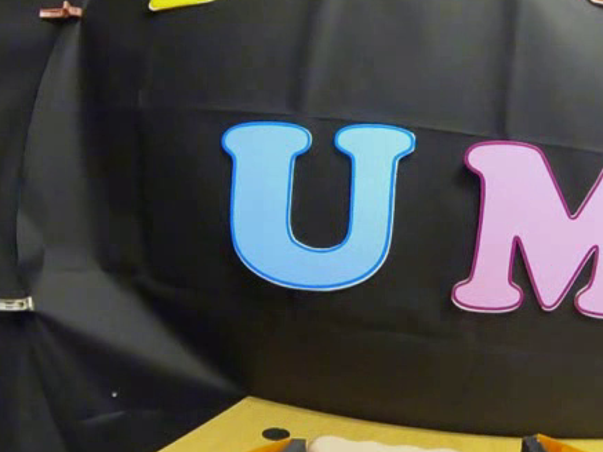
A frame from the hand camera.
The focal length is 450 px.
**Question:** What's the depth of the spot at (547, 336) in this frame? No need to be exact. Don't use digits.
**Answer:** Six hundred forty-four millimetres.

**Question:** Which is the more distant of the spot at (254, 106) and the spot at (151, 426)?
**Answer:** The spot at (151, 426).

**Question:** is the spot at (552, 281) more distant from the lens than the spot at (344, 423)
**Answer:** No.

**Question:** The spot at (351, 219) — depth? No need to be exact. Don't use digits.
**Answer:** Seven hundred forty-one millimetres.

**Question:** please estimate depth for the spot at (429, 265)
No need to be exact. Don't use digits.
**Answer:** Seven hundred eight millimetres.

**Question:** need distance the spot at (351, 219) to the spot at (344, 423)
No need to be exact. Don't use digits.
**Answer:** Four hundred eighty-two millimetres.

